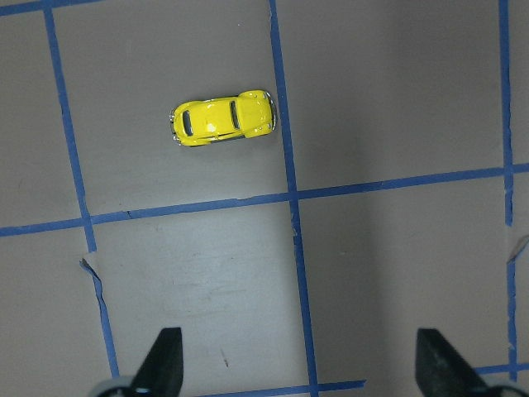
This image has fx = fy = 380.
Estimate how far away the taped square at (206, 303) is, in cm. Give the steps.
Actual span ≈ 23.0 cm
Endpoints: (109, 314), (298, 293)
Span in the image = √((298 - 109)² + (314 - 293)²) = 190 px
Distance from the camera = focal length × actual span / span in the image = 380 × 23.0 / 190 = 46.0 cm
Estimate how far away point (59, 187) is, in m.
0.442
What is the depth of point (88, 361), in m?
0.474
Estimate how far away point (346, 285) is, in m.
0.453
